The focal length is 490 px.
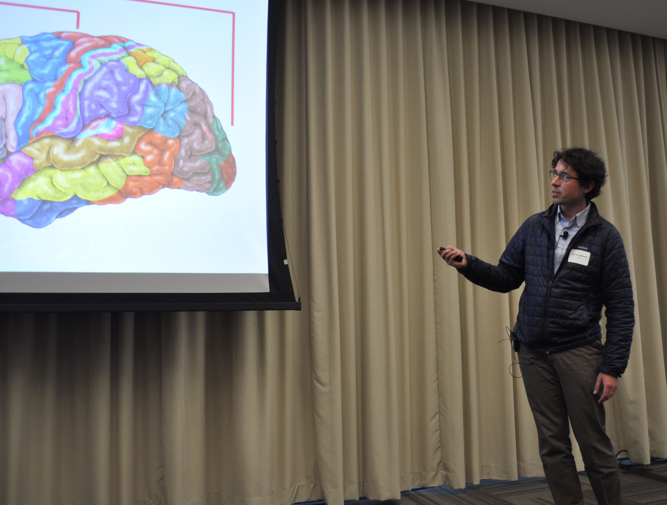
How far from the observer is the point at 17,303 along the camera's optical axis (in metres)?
1.83

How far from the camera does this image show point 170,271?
2.02 meters

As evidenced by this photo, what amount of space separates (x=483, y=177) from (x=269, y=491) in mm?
2006

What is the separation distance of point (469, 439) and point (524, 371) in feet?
2.83

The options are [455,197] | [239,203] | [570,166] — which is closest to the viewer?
[570,166]

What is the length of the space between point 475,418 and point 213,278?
1.53 metres

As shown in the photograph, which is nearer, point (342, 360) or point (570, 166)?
point (570, 166)

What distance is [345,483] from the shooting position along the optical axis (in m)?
2.35

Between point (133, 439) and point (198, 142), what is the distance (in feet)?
4.42

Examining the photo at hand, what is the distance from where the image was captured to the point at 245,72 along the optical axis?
2.26 meters

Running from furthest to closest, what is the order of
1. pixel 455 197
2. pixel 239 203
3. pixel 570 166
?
pixel 455 197
pixel 239 203
pixel 570 166

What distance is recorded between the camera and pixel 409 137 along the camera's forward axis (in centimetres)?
270

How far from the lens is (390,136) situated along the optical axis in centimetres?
265

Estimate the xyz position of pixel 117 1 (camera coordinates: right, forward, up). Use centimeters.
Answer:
(-94, 210, 108)

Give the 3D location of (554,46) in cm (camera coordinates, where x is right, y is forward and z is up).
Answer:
(140, 307, 130)

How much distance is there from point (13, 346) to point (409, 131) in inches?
85.7

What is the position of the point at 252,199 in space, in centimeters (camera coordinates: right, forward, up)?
(-37, 220, 24)

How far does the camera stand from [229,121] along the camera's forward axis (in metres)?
2.21

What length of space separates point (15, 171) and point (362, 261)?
157cm

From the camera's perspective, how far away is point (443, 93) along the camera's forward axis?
8.96ft

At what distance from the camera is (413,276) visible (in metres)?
2.62

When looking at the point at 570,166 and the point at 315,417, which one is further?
the point at 315,417
